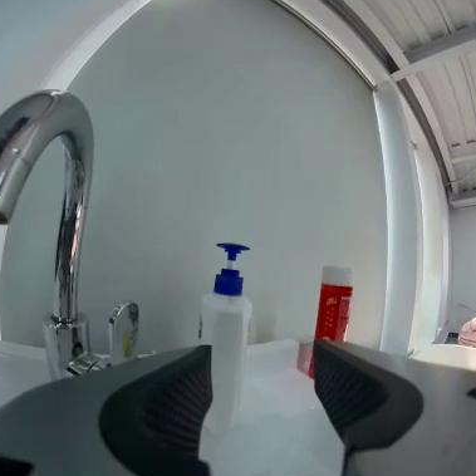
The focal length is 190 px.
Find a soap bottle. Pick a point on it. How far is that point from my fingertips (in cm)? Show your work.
Where the fingertips would meet: at (275, 337), depth ≈ 11.0 cm
Soap bottle: at (227, 334), depth ≈ 15.7 cm
Ahead = object depth − fingertip depth = 15.7 − 11.0 = 4.7 cm
Right of the fingertips ≈ -3.9 cm
Down from the fingertips ≈ 2.1 cm
Distance = √(ahead² + right² + down²) = √(4.7² + (-3.9)² + 2.1²) = 6.5 cm
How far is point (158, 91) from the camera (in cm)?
34.2
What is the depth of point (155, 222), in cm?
35.2
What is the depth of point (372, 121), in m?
1.058
